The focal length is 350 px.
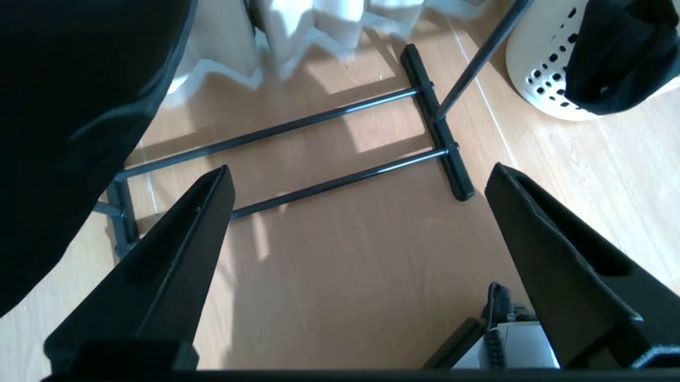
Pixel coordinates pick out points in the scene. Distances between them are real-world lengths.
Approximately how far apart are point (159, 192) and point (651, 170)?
1166mm

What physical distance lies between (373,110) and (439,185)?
237 millimetres

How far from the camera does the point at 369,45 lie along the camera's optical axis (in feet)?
2.89

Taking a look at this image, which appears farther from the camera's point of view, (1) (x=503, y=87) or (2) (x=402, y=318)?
(1) (x=503, y=87)

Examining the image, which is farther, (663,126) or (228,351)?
(663,126)

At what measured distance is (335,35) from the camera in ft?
2.67

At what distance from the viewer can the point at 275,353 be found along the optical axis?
71.7cm

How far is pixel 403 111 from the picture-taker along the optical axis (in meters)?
0.84

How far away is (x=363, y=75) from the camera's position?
0.86 m

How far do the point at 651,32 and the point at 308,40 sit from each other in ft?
2.18

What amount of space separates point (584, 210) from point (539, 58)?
1.196 feet

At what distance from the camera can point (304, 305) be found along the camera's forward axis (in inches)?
29.10

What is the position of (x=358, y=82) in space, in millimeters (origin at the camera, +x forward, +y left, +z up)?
(855, -55, 270)

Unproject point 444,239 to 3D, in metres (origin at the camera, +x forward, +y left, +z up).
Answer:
(0.774, -0.242, -0.108)

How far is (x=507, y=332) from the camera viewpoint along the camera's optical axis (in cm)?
49.8

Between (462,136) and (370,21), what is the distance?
374 millimetres

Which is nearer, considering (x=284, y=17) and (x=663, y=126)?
(x=284, y=17)

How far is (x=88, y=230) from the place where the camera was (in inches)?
30.20

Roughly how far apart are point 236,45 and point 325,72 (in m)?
0.23

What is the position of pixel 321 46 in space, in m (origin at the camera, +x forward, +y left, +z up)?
(0.872, 0.038, 0.367)

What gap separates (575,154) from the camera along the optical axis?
826 mm
